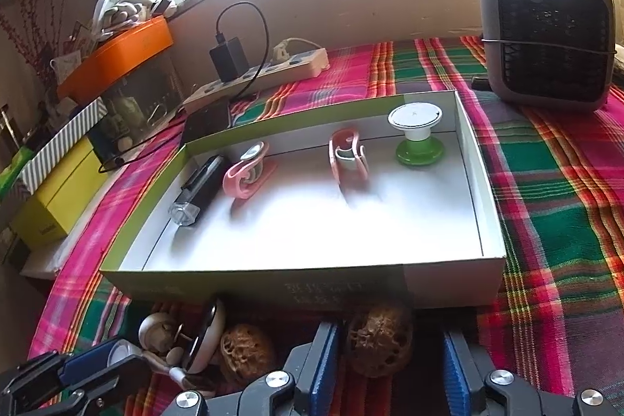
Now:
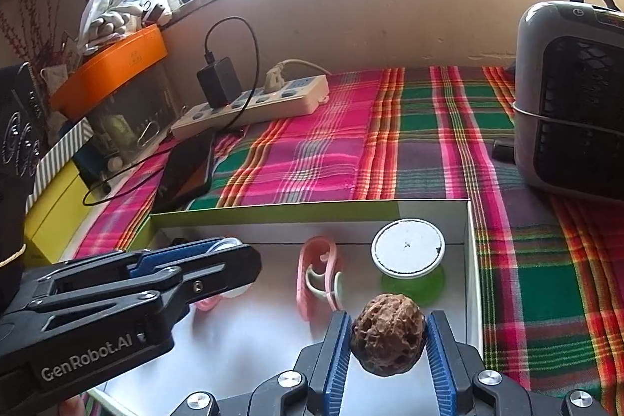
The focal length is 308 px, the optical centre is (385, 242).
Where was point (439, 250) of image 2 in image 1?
[438, 114]
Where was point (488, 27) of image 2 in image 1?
[463, 4]
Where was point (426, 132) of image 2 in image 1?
[417, 77]
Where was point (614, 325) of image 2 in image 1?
[585, 174]
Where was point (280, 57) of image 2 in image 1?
[283, 36]
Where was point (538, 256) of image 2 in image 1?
[515, 137]
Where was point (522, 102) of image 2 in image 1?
[488, 34]
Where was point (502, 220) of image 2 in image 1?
[484, 120]
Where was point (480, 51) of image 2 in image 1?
[457, 24]
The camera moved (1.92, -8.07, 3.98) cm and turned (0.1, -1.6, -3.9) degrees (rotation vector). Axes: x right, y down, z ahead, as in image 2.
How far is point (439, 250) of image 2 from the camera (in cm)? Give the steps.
Same point in image 1: (438, 114)
Lens distortion: too large to triangulate
Estimated depth: about 13.7 cm
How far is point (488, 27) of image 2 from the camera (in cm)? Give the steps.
Same point in image 1: (463, 4)
Lens distortion: too large to triangulate
Estimated depth: about 35.9 cm
